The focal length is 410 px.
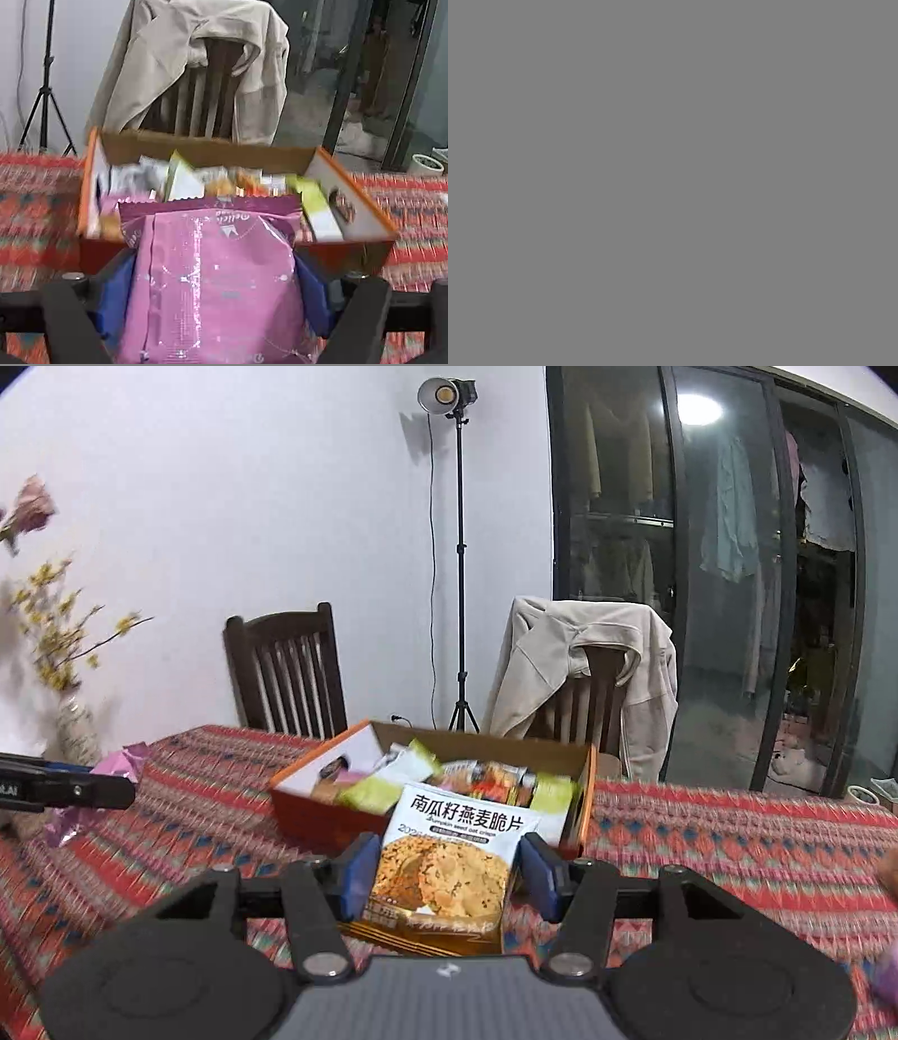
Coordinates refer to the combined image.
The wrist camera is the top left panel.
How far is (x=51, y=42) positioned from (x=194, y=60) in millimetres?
747

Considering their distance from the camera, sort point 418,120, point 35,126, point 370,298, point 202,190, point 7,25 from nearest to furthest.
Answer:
1. point 370,298
2. point 202,190
3. point 7,25
4. point 35,126
5. point 418,120

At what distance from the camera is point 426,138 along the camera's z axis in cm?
256.2

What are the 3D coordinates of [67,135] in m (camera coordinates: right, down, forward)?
(-0.713, -0.205, 1.785)

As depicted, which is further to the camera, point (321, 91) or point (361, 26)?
point (321, 91)

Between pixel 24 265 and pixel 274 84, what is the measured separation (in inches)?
40.80

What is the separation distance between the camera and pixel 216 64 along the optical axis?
1.24 metres

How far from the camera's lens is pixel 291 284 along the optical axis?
12.7 centimetres

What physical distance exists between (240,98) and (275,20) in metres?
0.27

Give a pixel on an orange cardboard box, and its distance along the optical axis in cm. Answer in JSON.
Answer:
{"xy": [353, 257], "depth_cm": 41.6}

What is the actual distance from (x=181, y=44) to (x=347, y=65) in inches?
50.90

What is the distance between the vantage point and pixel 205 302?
0.400 ft

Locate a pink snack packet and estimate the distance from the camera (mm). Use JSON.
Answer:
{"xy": [215, 286], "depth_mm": 127}

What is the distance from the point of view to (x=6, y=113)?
1515 millimetres

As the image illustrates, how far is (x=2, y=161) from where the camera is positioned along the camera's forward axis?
1.741 ft

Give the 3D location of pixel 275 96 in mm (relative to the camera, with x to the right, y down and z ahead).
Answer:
(164, -269, 1280)

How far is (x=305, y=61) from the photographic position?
225.3 cm

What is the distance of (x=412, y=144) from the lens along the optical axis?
8.384 feet

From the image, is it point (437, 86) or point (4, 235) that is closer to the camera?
point (4, 235)
